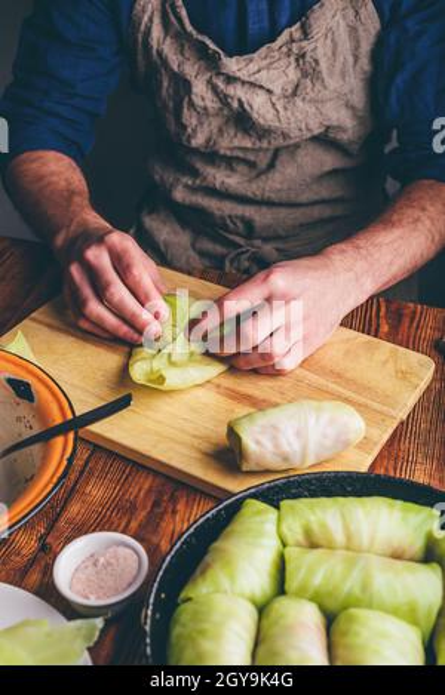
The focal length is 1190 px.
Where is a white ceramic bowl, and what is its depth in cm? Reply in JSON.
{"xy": [85, 551], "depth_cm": 95.4}
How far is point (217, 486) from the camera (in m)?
1.043
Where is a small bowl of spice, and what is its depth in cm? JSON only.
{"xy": [101, 572], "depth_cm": 93.9}
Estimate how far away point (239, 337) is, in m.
1.178
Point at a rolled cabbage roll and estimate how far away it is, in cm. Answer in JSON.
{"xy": [358, 525], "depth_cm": 87.6}
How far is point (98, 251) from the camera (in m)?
1.266
